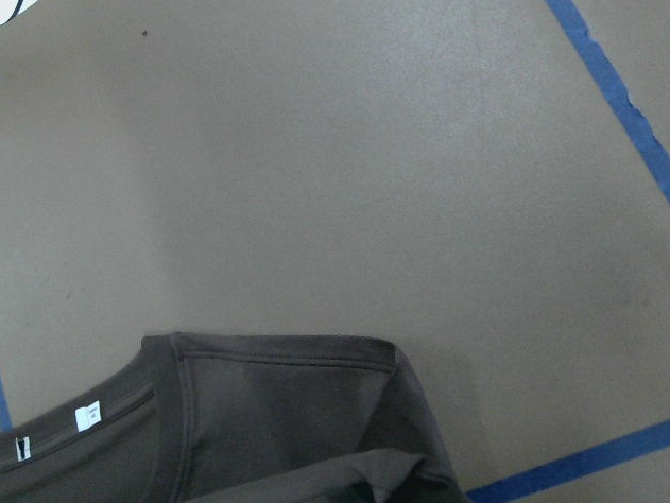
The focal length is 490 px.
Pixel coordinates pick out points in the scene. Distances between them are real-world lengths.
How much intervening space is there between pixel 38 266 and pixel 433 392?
0.863ft

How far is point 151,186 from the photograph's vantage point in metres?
0.303

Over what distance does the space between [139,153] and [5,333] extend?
15.1 cm

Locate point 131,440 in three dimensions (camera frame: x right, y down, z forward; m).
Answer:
(-0.118, 0.109, 0.283)

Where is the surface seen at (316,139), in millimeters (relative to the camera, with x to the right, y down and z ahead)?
(-10, -62, 272)

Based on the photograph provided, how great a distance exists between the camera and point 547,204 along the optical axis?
9.15 inches

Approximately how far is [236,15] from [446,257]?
0.196 metres

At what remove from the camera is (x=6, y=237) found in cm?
33.4

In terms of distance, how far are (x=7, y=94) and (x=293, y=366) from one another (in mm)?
289

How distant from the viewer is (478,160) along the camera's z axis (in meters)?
0.245

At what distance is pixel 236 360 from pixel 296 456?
0.060 m

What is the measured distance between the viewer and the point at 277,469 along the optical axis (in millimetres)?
252

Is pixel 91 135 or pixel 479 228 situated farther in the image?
pixel 91 135

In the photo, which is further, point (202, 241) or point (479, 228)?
point (202, 241)

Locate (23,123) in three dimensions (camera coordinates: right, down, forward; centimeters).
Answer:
(-21.7, -8.9, 34.1)

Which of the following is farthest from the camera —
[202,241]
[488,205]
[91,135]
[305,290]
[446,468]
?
[91,135]

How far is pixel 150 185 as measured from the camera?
0.303 meters

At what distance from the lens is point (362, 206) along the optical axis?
26.0cm

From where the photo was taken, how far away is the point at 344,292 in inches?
10.12

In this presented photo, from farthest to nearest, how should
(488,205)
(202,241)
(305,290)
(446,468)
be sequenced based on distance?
1. (202,241)
2. (305,290)
3. (488,205)
4. (446,468)

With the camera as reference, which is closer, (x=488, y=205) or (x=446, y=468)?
(x=446, y=468)

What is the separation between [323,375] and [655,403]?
14.9 cm

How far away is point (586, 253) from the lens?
22.5cm
